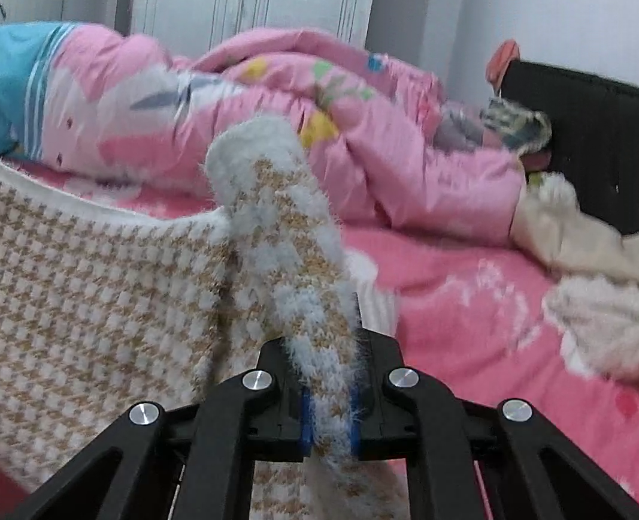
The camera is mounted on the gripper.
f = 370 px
Calculate the distance from the spot at pixel [585, 32] to the spot at pixel [458, 217].
A: 37 inches
B: 25 inches
A

Can you tell me whether the spot at pixel [549, 369] or the spot at pixel [233, 111] is closer to the camera?
A: the spot at pixel [233, 111]
B: the spot at pixel [549, 369]
B

Say how much deeper the spot at pixel [585, 32] sits than the spot at pixel [458, 217].
A: 15 inches
B: 24 inches
C: 9 inches
C

Now find how far the spot at pixel [591, 104] is from the spot at pixel [100, 447].
A: 71 inches
B: 167 inches
C: 46 inches
D: 109 inches
C

How far does the spot at pixel [466, 343] lie from the point of view of this shot?
A: 8 inches
B: 11 inches
C: 16 inches
D: 6 inches
C

So how far is the spot at pixel [549, 369] from the spot at pixel [466, 343]?
A: 3 inches
B: 4 inches
C: 2 inches
B

Could you estimate how far the spot at pixel [591, 104] is from the camera?
A: 78 inches
B: 49 inches
C: 19 inches
D: 30 inches
D

